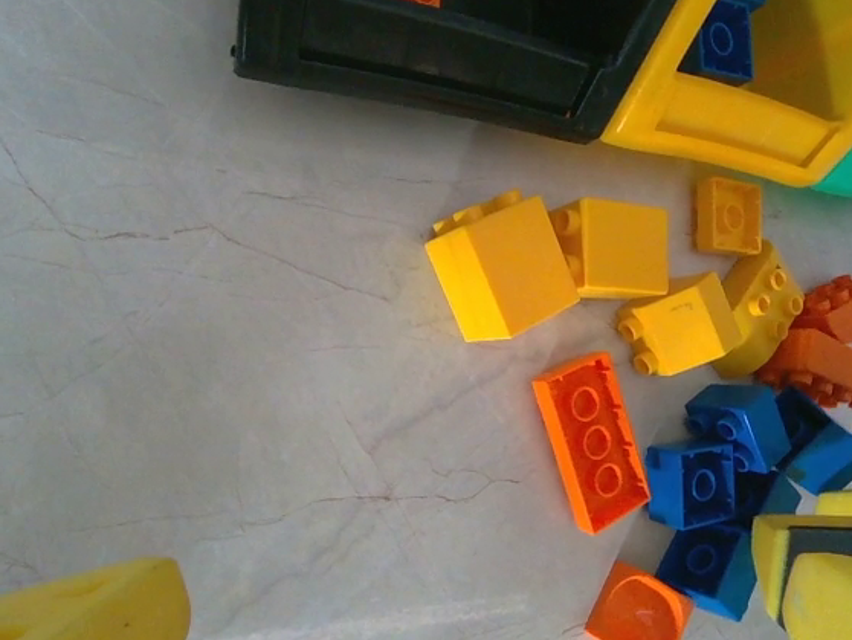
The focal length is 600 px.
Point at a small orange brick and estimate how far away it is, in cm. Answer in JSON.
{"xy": [642, 617], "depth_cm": 24.0}
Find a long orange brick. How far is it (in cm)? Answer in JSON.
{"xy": [591, 440], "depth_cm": 23.4}
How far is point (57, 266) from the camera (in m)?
0.16
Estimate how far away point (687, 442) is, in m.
0.26
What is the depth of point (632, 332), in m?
0.24
